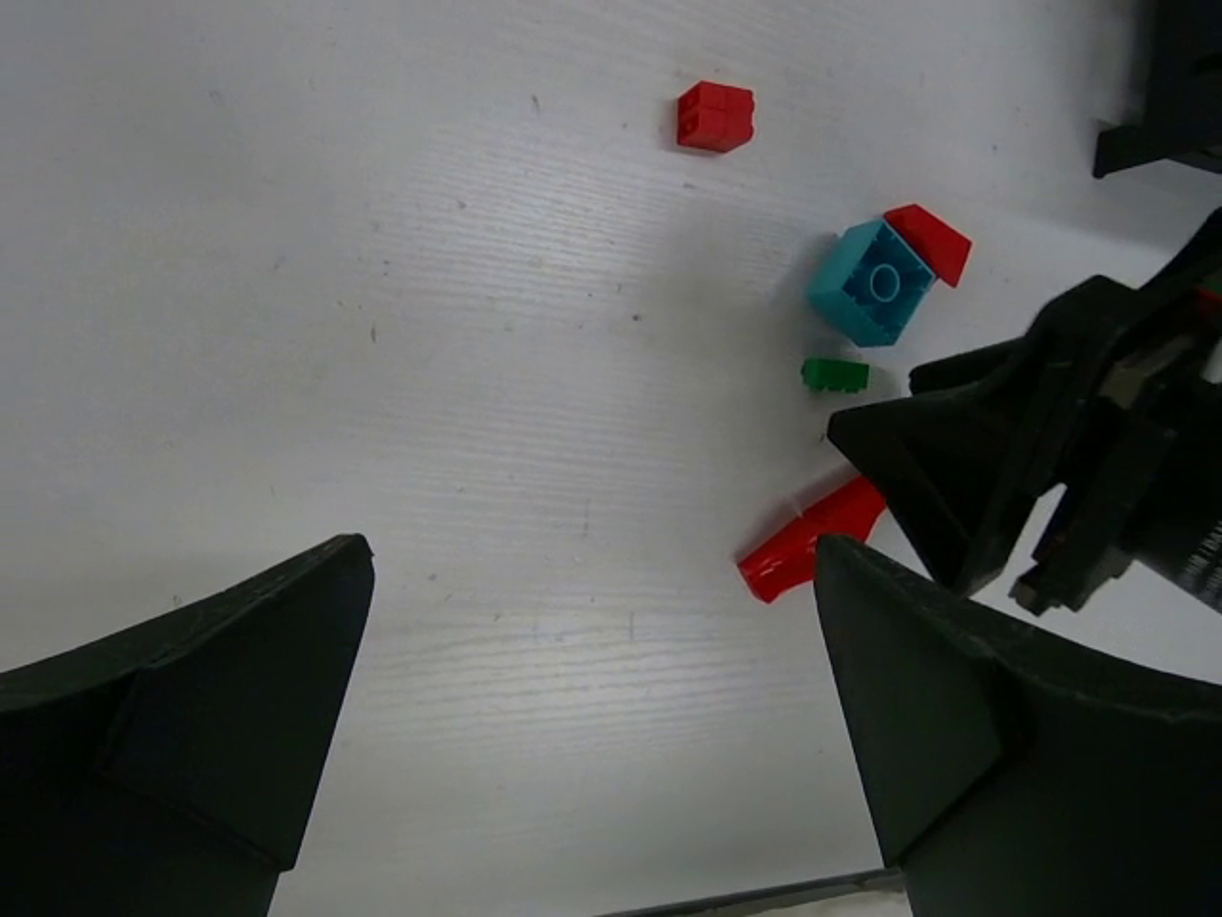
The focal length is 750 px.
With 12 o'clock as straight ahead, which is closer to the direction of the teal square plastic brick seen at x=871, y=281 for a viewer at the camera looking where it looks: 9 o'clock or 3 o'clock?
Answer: 3 o'clock
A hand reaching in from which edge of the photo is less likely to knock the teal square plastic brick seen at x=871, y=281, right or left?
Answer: Left
